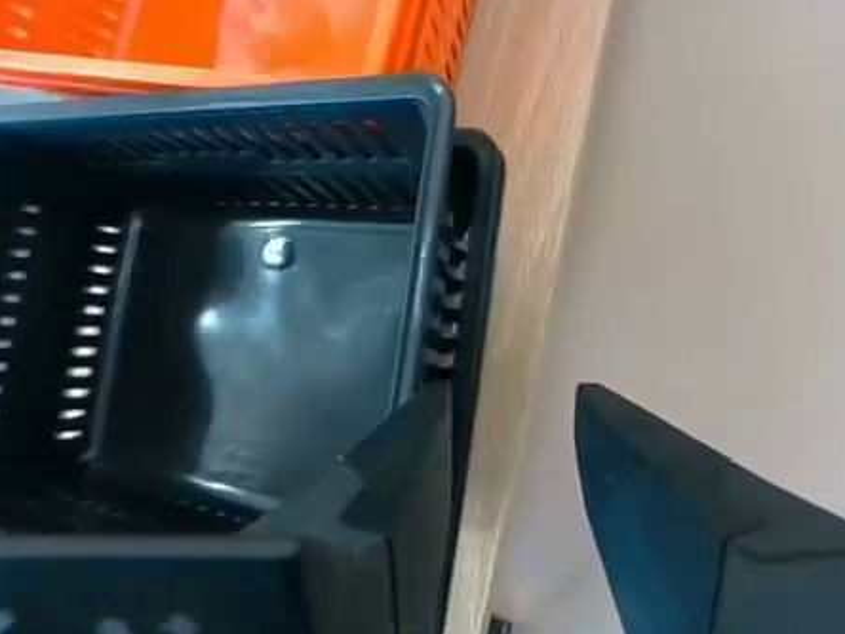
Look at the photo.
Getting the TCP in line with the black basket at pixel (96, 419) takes 16 centimeters left and 8 centimeters down.
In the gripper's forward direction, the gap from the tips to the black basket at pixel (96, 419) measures 13 centimeters.
